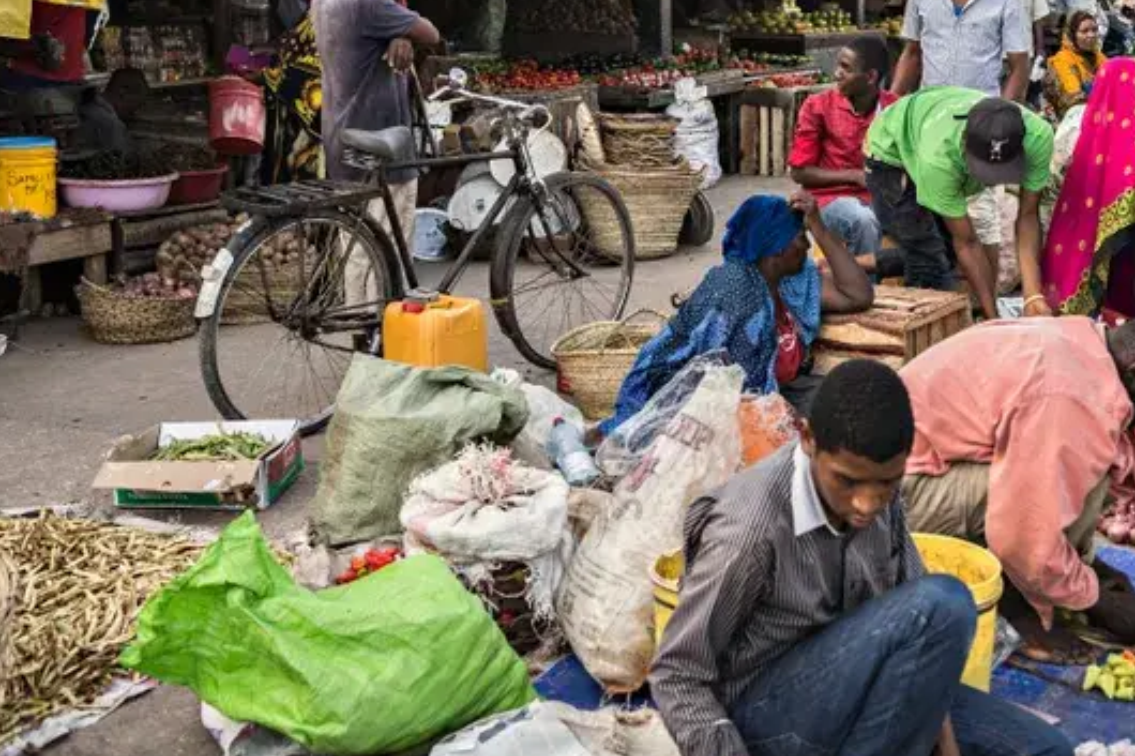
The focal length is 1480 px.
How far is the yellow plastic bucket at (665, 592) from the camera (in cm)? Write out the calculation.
Edges: (673, 549), (657, 646)
Real span ≈ 22.7 cm
Span in pixels = sqrt((673 - 657)^2 + (646 - 549)^2) = 98 px
Distance = focal length * real span / span in pixels = 1480 * 22.7 / 98 = 342.8 cm
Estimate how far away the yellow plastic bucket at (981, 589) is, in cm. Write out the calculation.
Edges: (934, 533), (988, 690)
Real span ≈ 40.0 cm
Span in pixels = sqrt((988 - 934)^2 + (690 - 533)^2) = 166 px
Distance = focal length * real span / span in pixels = 1480 * 40.0 / 166 = 356.6 cm
